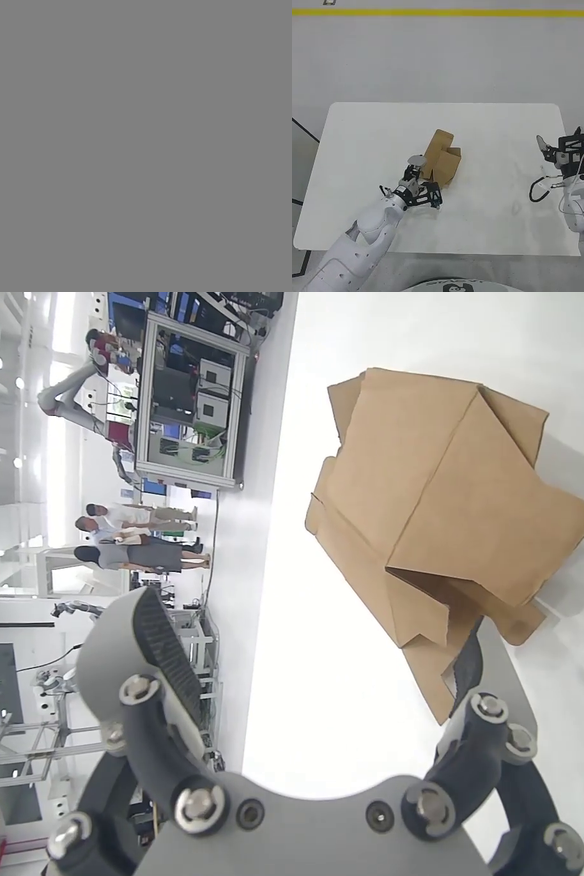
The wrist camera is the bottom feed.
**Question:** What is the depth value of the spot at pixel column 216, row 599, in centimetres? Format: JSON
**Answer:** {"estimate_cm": 385.8}

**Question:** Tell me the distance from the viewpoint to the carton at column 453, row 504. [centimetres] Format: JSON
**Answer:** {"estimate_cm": 12.1}

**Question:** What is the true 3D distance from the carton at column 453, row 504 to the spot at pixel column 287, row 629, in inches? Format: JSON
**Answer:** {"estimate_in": 11.4}

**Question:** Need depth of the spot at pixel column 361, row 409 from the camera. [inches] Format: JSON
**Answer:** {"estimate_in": 6.6}

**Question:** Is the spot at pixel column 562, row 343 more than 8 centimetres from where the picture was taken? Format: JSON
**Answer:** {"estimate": true}

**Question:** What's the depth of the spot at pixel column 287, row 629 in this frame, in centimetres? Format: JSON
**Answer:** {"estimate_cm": 38.7}

